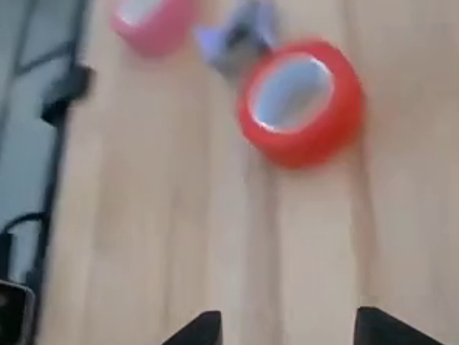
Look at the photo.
[request] When a scanner sweeps this picture from top to bottom, does it reach the red tape roll seen at <303, 102> earlier than the pink roll seen at <155, 2>?
A. no
B. yes
[reply] A. no
[request] One person says the pink roll seen at <155, 2> is left of the red tape roll seen at <303, 102> in the camera view; another says right. Which word did the mistaken person use: right or left?
A. left
B. right
[reply] B. right
[request] To hold on to the red tape roll seen at <303, 102> with a single half-width crop, which side should I cut away, left or right?
A. right
B. left
[reply] B. left
